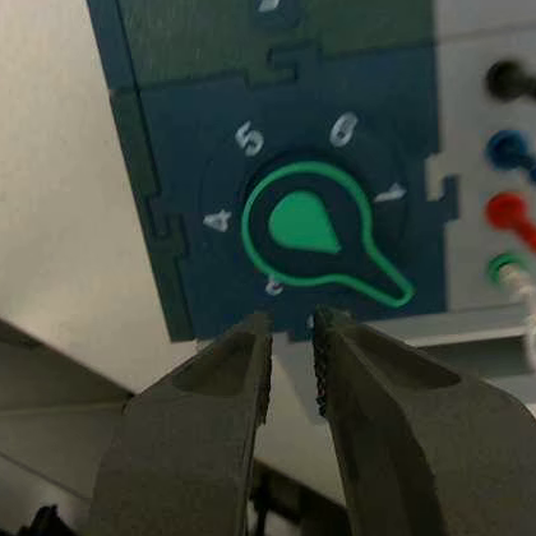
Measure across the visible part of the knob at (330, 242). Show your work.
Physical size ≈ 4.0 cm
Opposite edges: (321, 285), (345, 171)
Size in pixels = √((345 - 321)² + (285 - 171)²) = 116 px
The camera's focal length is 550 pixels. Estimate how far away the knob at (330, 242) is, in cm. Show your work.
Distance from the camera = focal length × physical size / size in pixels = 550 × 4.0 / 116 = 19.0 cm
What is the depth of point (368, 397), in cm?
9.3
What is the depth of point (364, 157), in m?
0.189
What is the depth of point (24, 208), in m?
0.297
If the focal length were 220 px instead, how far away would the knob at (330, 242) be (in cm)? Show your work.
Distance from the camera = focal length × physical size / size in pixels = 220 × 4.0 / 116 = 7.6 cm
